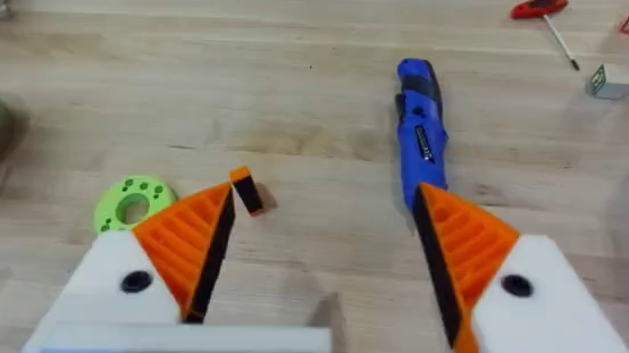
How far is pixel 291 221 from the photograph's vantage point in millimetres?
469

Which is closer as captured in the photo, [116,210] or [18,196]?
[116,210]

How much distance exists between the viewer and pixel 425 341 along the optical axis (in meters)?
0.404

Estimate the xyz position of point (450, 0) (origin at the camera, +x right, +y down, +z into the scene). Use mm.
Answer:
(200, -261, 612)

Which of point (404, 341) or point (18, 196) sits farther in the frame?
point (18, 196)

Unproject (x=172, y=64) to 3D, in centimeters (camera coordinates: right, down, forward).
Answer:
(-20.3, -16.1, 59.1)

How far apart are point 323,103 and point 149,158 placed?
0.231 meters

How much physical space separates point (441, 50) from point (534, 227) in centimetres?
26.6

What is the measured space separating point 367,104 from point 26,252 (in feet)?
1.441

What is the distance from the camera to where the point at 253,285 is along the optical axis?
439mm

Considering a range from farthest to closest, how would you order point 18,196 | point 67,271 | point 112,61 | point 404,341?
point 112,61
point 18,196
point 67,271
point 404,341

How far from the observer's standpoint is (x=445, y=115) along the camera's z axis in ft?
1.707

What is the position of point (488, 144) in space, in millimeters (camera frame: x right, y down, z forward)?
(209, -38, 497)

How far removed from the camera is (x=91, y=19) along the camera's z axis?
647mm

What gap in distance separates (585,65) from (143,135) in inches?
22.92

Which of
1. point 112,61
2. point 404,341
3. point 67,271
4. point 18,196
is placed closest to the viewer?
point 404,341

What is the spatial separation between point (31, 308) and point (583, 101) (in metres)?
0.683

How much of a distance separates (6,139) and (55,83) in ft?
0.341

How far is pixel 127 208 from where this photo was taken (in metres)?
0.485

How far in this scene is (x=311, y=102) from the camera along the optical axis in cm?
54.4

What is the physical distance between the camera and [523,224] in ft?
1.479

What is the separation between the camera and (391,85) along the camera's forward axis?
548 mm

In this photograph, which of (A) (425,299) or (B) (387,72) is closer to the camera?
(A) (425,299)
